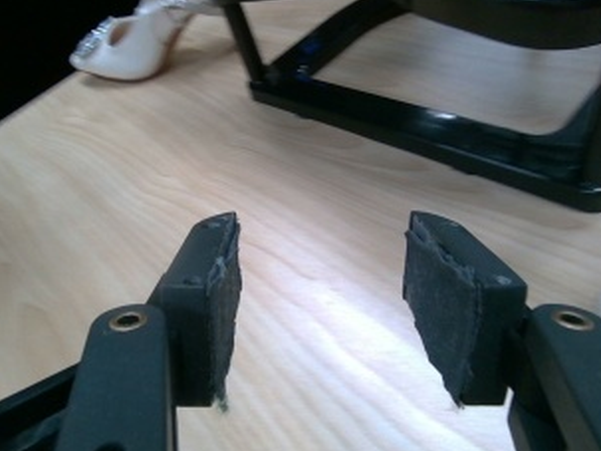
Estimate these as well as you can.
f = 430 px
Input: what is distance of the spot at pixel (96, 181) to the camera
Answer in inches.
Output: ~13.7 in
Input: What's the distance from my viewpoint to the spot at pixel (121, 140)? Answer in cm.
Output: ~38.0 cm
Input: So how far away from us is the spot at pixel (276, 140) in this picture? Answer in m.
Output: ~0.312 m
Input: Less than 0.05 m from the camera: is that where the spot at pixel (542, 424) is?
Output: no
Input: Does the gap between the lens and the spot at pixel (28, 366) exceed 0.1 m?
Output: yes
